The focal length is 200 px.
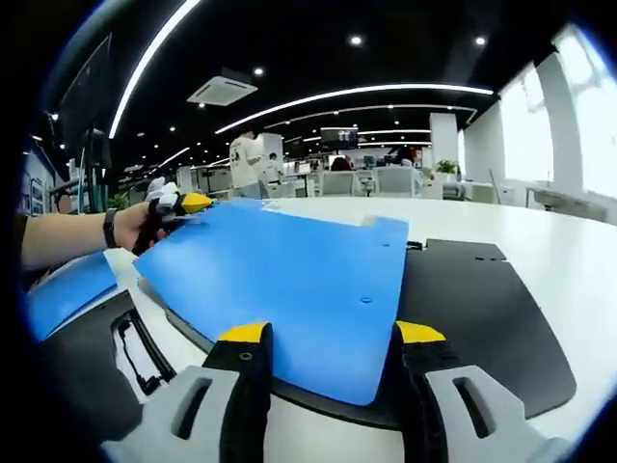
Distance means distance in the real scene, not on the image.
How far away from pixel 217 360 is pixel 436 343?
10.1cm

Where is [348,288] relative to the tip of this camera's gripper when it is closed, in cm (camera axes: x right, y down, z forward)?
(0.3, -1.5, 2.2)

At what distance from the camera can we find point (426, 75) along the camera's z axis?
273.0cm

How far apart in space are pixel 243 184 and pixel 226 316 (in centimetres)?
255.3

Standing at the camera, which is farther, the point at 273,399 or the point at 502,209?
the point at 502,209

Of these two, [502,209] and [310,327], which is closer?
[310,327]

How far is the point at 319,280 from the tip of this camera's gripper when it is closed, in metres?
0.044

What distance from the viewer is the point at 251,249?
205mm

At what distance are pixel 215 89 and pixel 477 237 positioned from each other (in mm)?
3759

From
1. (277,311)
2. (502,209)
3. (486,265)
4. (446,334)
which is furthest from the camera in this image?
(502,209)

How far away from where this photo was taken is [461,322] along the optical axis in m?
0.113

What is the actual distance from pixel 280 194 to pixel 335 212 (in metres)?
2.986

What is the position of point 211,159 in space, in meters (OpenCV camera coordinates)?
(-3.493, -2.206, 5.006)

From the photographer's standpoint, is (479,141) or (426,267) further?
(479,141)

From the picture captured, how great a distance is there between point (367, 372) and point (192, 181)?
21.899 feet

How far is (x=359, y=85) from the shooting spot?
339.0 centimetres

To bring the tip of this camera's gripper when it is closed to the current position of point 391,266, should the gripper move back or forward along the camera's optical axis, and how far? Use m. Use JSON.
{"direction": "forward", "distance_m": 0.046}

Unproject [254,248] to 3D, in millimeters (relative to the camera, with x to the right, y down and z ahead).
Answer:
(-81, 15, 207)

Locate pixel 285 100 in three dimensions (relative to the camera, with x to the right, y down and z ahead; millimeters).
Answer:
(-998, -3012, 3823)

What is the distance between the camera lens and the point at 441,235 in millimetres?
312

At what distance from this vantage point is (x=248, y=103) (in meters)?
3.595

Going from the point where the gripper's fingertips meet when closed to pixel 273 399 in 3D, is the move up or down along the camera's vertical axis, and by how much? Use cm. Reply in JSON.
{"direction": "down", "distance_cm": 3.0}

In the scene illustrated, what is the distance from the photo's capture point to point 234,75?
87.07 inches

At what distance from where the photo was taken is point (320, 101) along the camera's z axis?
4191 millimetres

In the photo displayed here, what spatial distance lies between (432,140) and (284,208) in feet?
19.353

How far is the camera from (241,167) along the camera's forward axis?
7.465 feet

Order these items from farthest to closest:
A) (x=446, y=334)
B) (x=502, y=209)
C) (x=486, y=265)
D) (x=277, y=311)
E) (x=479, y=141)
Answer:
(x=479, y=141) > (x=502, y=209) > (x=486, y=265) > (x=277, y=311) > (x=446, y=334)
